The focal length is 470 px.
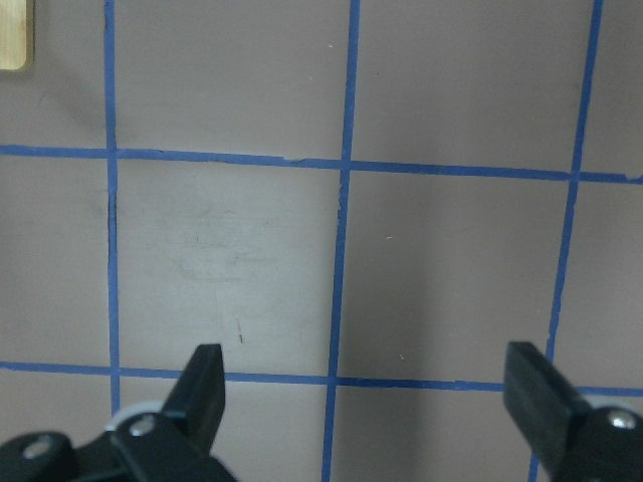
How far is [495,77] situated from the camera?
47.1cm

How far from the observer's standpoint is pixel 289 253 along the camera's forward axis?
19.56 inches

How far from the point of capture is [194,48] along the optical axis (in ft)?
1.52

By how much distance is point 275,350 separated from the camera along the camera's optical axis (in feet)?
1.69

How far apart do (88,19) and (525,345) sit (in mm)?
498

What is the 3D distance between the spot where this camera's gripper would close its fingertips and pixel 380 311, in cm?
35.4

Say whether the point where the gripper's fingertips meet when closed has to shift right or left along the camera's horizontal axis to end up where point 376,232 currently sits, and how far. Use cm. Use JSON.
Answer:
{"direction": "right", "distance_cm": 3.7}

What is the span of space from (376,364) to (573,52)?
380 mm

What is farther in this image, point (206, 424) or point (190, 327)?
point (190, 327)

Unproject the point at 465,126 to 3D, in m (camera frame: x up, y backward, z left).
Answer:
(0.115, -0.478, -0.138)

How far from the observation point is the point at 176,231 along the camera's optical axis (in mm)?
491

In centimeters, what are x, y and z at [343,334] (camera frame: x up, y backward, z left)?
(-10.4, -51.2, -1.4)

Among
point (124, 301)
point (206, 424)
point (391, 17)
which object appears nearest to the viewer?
point (206, 424)

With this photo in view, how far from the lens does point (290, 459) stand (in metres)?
0.54

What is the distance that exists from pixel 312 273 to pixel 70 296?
260 millimetres

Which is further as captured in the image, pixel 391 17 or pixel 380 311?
pixel 380 311

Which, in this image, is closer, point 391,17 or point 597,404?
point 391,17

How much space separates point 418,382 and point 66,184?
1.407 ft

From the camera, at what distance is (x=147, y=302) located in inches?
19.80

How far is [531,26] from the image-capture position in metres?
0.46

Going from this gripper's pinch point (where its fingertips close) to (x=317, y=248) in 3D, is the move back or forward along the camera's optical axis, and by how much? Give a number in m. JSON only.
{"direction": "forward", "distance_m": 0.337}

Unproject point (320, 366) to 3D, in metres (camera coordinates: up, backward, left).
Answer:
(-0.140, -0.517, 0.010)

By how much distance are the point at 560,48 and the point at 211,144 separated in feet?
1.19

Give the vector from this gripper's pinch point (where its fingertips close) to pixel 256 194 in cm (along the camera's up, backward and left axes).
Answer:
(8.5, -32.7, 8.7)

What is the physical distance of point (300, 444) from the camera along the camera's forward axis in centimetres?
53.2

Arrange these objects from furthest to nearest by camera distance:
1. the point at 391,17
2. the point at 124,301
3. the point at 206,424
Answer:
the point at 124,301
the point at 391,17
the point at 206,424

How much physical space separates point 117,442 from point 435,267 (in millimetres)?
436
